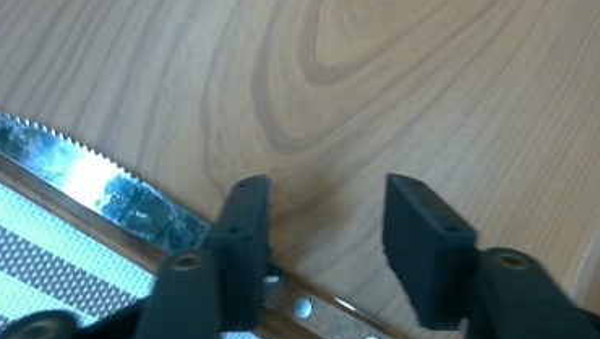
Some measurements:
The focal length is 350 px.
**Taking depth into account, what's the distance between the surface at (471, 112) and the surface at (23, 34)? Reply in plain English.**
distance from the surface at (471, 112) to the surface at (23, 34) is roughly 15.2 centimeters

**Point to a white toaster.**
No white toaster in view, so I can't say.

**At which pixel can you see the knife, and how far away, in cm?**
(119, 197), 10.8 centimeters

